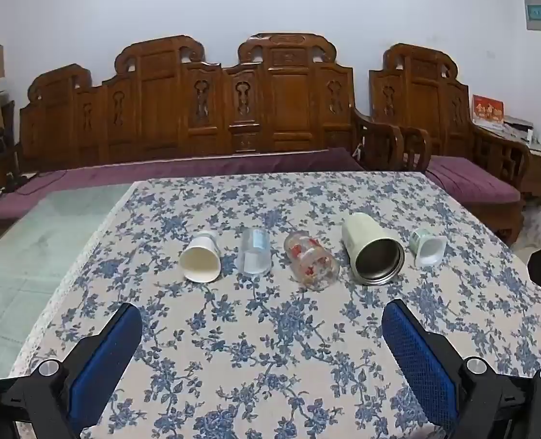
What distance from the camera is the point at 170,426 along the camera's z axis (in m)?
0.266

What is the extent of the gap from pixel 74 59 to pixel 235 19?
39.87 inches

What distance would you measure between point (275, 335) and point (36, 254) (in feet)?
1.966

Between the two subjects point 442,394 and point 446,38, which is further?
point 446,38

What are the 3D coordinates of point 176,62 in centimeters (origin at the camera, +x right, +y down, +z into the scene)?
(-50.2, -85.2, 139.2)

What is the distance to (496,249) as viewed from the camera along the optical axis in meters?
0.550

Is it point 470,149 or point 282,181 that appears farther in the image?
point 470,149

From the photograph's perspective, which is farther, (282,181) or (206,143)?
(206,143)

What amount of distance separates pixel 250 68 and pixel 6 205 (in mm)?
1464

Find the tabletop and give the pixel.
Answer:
(262, 375)

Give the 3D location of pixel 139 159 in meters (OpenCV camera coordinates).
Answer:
(-0.730, -0.333, 1.523)

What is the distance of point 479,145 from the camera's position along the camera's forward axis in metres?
1.427

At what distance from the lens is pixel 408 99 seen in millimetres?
1487

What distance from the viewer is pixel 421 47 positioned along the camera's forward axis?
1.390 meters

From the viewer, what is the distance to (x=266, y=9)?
1.320 m

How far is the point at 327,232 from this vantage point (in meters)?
0.635

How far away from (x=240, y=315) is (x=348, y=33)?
1.594m

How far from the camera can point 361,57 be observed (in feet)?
4.741
